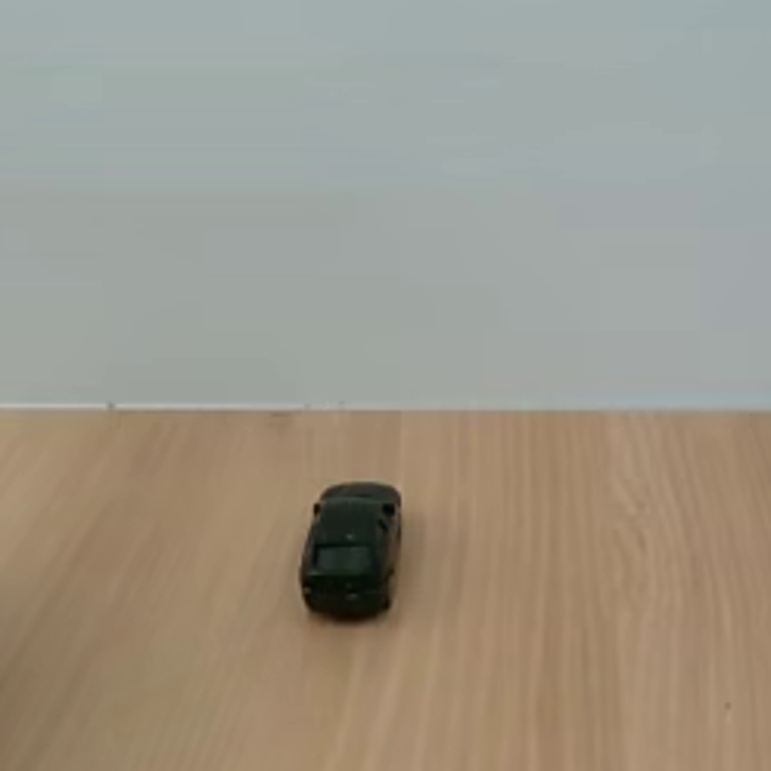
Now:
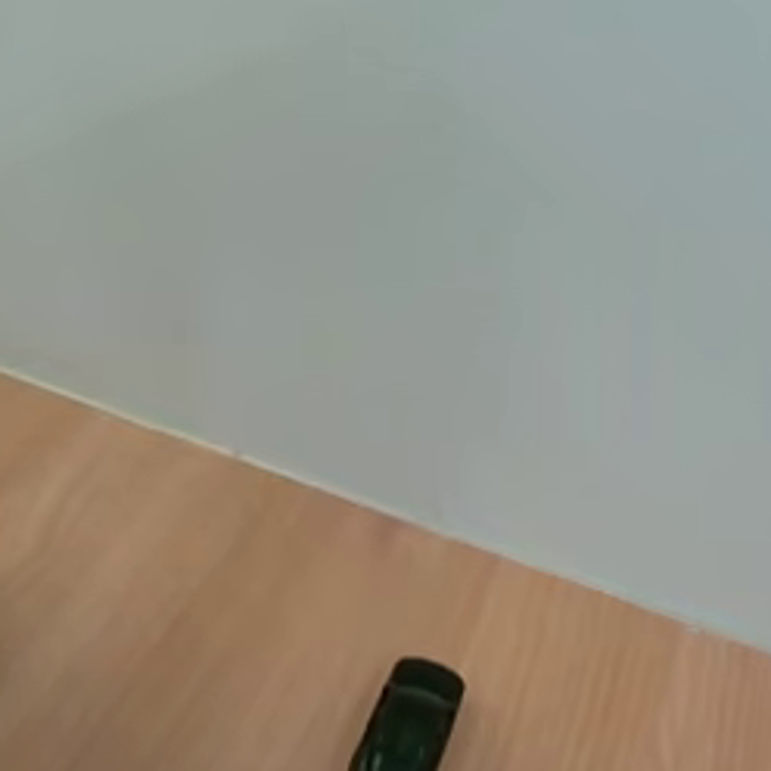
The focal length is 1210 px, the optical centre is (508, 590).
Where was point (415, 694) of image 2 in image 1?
[349, 501]
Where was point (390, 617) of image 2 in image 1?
[306, 479]
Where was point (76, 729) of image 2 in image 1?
[7, 640]
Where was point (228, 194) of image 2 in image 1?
[14, 110]
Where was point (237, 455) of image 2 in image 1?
[115, 405]
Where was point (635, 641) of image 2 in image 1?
[562, 435]
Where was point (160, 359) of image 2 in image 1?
[6, 325]
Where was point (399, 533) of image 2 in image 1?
[296, 419]
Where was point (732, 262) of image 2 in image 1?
out of view
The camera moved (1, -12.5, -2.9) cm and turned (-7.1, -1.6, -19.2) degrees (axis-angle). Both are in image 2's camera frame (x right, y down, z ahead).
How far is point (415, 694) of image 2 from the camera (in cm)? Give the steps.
Match in image 1: (349, 501)
Lens distortion: small
Without the rotation = (349, 501) rotated by (7.1, 1.6, 19.2) degrees = (444, 308)
Disparity in y = 308 - 694 = -386 px
Pixels from centre = 308 - 590 = -282 px
Depth = (focal length · move down - pixels from centre · move ahead) / disparity = (1210 · (-12.5) - (-282) · (-2.9)) / (-386) = (-15125 - 817.8) / (-386) = -15942.8 / (-386) = 41.3 cm
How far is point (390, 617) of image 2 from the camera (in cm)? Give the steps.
Match in image 1: (306, 479)
Lens distortion: small
Without the rotation = (306, 479) rotated by (7.1, 1.6, 19.2) degrees = (410, 272)
Disparity in y = 272 - 617 = -345 px
Pixels from centre = 272 - 590 = -318 px
Depth = (focal length · move down - pixels from centre · move ahead) / disparity = (1210 · (-12.5) - (-318) · (-2.9)) / (-345) = (-15125 - 922.2) / (-345) = -16047.2 / (-345) = 46.5 cm
